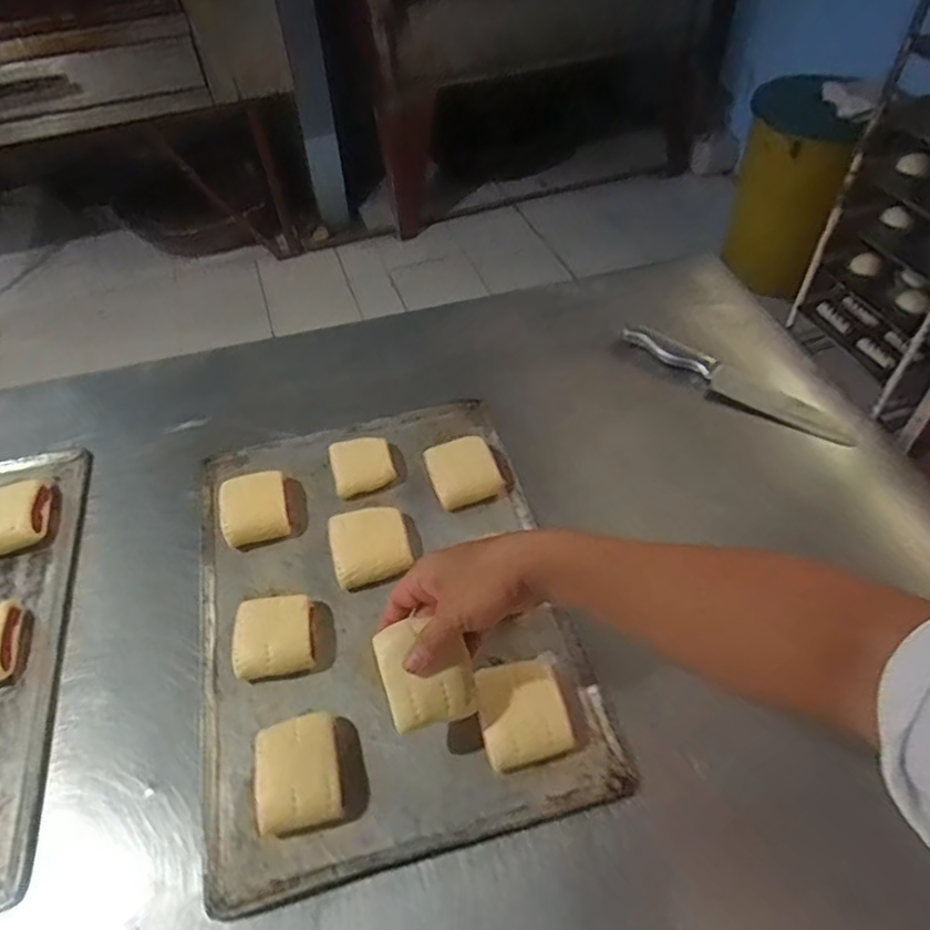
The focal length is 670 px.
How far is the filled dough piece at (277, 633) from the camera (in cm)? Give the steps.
Edges: (271, 596), (271, 679)
Actual size: about 7.4 cm
Size in pixels = 679 - 596 = 83 px
Depth = focal length * actual size / size in pixels = 670 * 7.4 / 83 = 59.7 cm
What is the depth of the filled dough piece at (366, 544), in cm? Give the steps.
Edges: (331, 556), (409, 537)
Actual size: about 7.8 cm
Size in pixels = sqrt((409 - 331)^2 + (556 - 537)^2) = 80 px
Depth = focal length * actual size / size in pixels = 670 * 7.8 / 80 = 65.3 cm
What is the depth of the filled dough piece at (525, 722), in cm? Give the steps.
Edges: (509, 663), (535, 764)
Actual size: about 8.4 cm
Size in pixels = sqrt((535 - 509)^2 + (764 - 663)^2) = 104 px
Depth = focal length * actual size / size in pixels = 670 * 8.4 / 104 = 54.1 cm
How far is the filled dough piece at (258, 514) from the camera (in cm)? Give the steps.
Edges: (217, 516), (287, 503)
Actual size: about 7.2 cm
Size in pixels = sqrt((287 - 217)^2 + (516 - 503)^2) = 71 px
Depth = focal length * actual size / size in pixels = 670 * 7.2 / 71 = 67.9 cm
